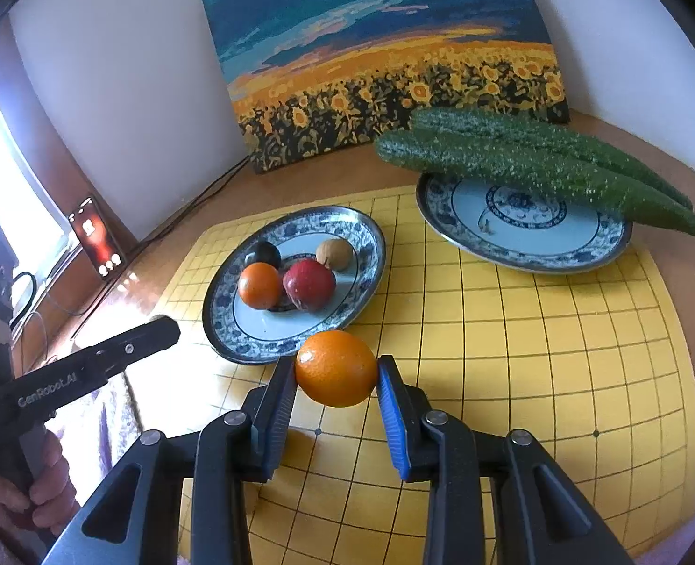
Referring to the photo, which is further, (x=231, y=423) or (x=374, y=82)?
(x=374, y=82)

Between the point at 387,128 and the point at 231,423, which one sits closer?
the point at 231,423

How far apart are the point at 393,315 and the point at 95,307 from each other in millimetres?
519

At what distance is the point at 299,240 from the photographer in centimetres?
24.1

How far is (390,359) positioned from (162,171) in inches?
21.14

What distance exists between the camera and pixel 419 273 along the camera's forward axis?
18.1cm

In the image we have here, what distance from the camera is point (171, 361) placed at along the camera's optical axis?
20.3 centimetres

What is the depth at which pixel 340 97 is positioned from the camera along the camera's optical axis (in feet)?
1.098

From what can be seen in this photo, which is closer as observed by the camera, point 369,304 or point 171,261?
point 369,304

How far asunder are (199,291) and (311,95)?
0.986 ft

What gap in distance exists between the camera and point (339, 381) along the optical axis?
104 millimetres

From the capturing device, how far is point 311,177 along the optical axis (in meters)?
0.343

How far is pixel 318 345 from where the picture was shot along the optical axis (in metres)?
0.111

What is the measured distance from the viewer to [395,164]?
223 mm

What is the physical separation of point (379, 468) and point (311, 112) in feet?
1.349

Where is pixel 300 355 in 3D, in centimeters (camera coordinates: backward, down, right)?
(-11.4, 3.0, -1.9)

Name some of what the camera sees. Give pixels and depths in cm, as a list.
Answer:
- phone (97,242): 38.1 cm
- sunflower painting (385,69): 30.1 cm
- yellow grid board (524,349): 12.5 cm

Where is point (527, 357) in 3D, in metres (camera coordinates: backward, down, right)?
(-0.122, 0.037, 0.091)
